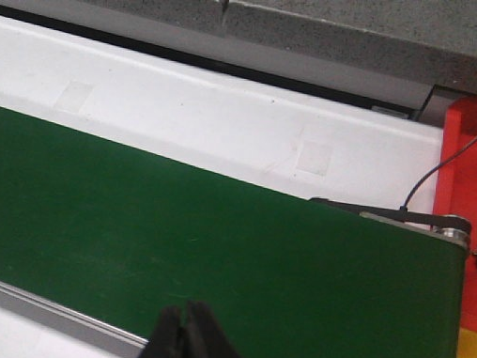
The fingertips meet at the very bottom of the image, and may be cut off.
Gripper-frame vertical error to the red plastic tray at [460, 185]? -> down 60 millimeters
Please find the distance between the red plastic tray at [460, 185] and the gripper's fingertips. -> 427 millimeters
